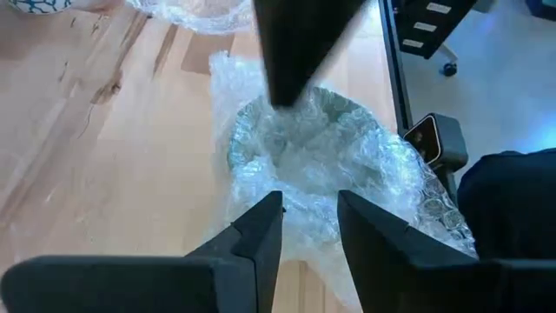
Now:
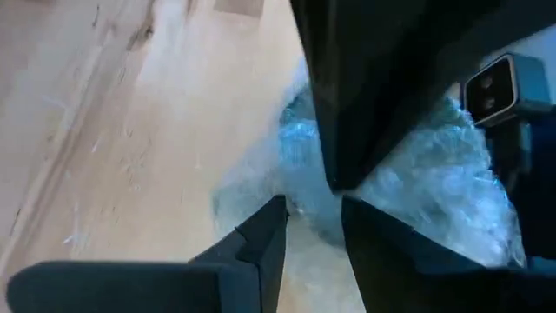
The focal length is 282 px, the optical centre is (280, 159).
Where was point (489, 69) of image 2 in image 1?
[419, 126]
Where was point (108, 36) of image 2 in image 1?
[73, 91]
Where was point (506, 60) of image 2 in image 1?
[430, 119]
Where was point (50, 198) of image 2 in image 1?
out of view
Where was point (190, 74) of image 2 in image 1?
[154, 127]
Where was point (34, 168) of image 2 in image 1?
out of view
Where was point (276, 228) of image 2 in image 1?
on the gripper
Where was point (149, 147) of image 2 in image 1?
[107, 197]
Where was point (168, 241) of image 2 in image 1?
hidden
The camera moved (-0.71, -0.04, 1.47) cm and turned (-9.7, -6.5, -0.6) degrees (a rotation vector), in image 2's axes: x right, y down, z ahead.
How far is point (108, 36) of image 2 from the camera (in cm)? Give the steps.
Match in image 1: (73, 91)
Lens distortion: small
With the camera's turn undone = (73, 91) rotated by (9.7, 6.5, 0.6) degrees = (110, 43)
Shift in y = 43 - 36 = 7 px, too small to triangulate
Depth ≈ 23.5 cm
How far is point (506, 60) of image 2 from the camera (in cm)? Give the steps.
Match in image 1: (430, 119)
Lens distortion: small
With the camera's turn undone = (430, 119) rotated by (9.7, 6.5, 0.6) degrees = (482, 66)
Shift in x = 482 - 506 = -24 px
Pixels from centre = 482 - 280 = 202 px
Depth = (focal length · move right - pixels from centre · move ahead) / shift = (282 · (-0.71) - 202 · 1.47) / (-24) = (-200.22 - 296.94) / (-24) = -497.16 / (-24) = 20.7 cm
